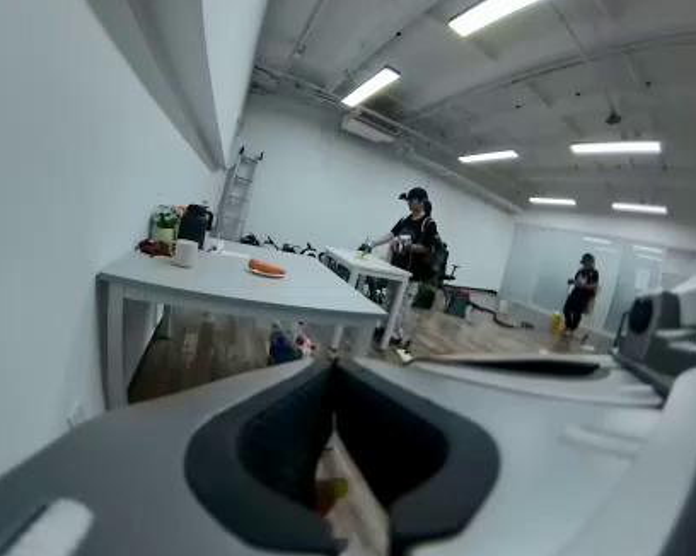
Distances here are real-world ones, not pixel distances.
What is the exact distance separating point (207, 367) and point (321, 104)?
4621 mm

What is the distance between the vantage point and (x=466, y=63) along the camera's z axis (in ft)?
8.022

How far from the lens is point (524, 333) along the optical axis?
4027mm

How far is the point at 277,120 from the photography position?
3.870 m

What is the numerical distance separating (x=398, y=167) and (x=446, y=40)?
3068 mm

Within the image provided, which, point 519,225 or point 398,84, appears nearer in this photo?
point 398,84

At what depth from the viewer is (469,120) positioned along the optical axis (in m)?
4.078

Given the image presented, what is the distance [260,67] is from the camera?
2.758 m

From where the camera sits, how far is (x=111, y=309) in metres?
0.628

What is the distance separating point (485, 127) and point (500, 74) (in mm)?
1840

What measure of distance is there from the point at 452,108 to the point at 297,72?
2.745m

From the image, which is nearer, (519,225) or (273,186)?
(273,186)

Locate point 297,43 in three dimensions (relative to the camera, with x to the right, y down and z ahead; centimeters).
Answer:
(-55.6, -276.9, 224.8)

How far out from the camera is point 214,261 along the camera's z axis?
1.044 m

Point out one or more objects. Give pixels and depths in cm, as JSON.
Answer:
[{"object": "food", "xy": [266, 268], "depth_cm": 108.3}]

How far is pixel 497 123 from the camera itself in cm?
390.5

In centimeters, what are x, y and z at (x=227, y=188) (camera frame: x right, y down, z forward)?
(-196.3, -142.7, 373.9)

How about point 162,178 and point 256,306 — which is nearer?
point 256,306
